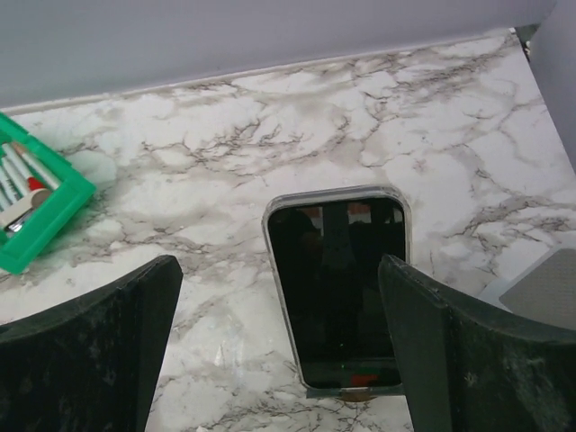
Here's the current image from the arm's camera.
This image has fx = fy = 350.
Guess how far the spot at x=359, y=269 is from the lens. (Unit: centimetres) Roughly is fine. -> The distance from the camera to the spot at x=359, y=269 is 19 cm.
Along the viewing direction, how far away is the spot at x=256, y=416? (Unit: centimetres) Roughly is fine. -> The spot at x=256, y=416 is at a depth of 30 cm.
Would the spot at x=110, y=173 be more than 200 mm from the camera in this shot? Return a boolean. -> True
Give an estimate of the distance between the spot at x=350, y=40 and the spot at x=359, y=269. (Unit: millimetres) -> A string stretched from the spot at x=350, y=40 to the spot at x=359, y=269 would measure 347 mm.
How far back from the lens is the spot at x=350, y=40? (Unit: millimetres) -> Along the camera's viewing axis, the spot at x=350, y=40 is 432 mm out.
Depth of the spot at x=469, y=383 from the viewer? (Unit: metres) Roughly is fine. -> The estimated depth of the spot at x=469, y=383 from the camera is 0.07 m.
